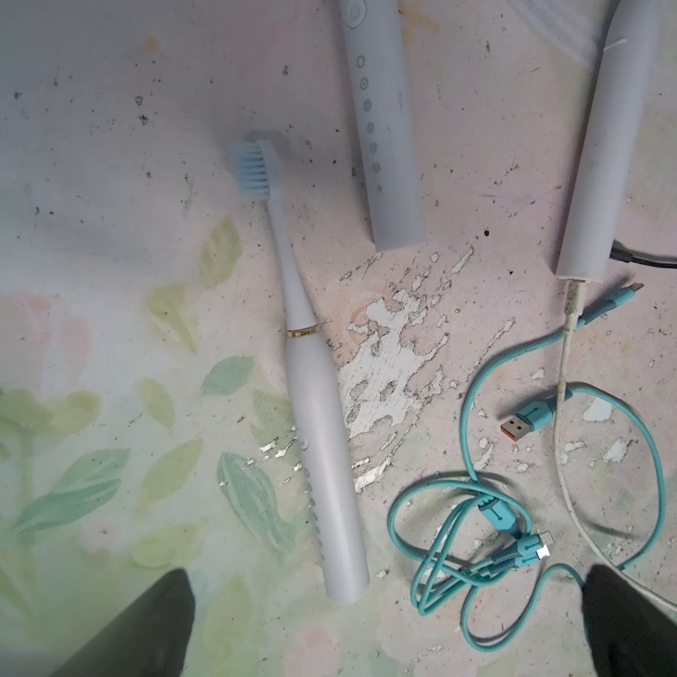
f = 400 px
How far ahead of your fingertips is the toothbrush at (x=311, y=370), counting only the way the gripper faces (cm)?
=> I'd say 9.4 cm.
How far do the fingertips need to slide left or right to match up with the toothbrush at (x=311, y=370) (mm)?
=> It's 34 mm to the left.
